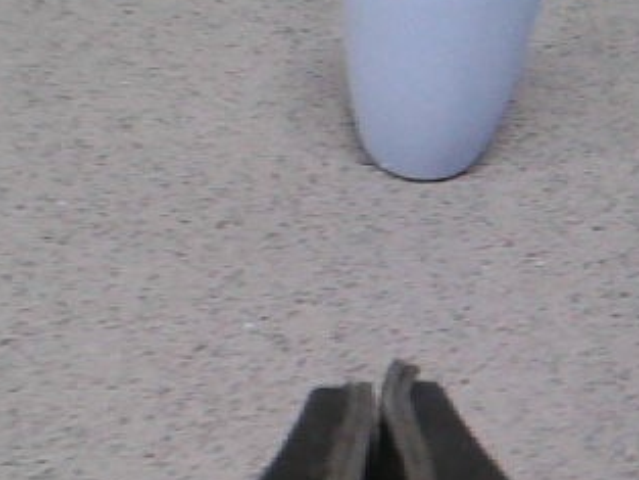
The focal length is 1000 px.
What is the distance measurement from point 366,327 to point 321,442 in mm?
260

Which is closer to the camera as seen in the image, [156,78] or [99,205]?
[99,205]

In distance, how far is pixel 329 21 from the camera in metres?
0.486

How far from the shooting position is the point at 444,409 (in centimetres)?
11.1

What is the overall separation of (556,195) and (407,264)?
7.4cm

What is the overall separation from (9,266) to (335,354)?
128mm

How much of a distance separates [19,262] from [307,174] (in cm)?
11.7

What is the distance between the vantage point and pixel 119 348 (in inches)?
14.07

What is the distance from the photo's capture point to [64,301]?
1.220ft

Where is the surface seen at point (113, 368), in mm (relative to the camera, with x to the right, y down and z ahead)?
(-71, 44, 352)

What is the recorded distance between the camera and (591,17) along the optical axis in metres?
0.492

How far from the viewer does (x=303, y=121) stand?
0.438 m

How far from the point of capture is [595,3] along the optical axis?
50.0cm

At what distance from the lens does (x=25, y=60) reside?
1.520 feet

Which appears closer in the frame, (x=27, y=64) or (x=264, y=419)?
(x=264, y=419)

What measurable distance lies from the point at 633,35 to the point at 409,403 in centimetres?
41.3

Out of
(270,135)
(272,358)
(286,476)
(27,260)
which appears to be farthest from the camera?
(270,135)

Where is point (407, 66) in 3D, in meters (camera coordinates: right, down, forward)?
(0.032, -0.063, 0.359)

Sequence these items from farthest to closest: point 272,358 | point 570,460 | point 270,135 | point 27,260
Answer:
1. point 270,135
2. point 27,260
3. point 272,358
4. point 570,460

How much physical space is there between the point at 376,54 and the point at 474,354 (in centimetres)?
11.5

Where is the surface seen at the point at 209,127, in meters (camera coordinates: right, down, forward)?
(-0.048, -0.049, 0.435)

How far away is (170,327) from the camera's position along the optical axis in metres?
0.364

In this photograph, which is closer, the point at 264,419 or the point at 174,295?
the point at 264,419
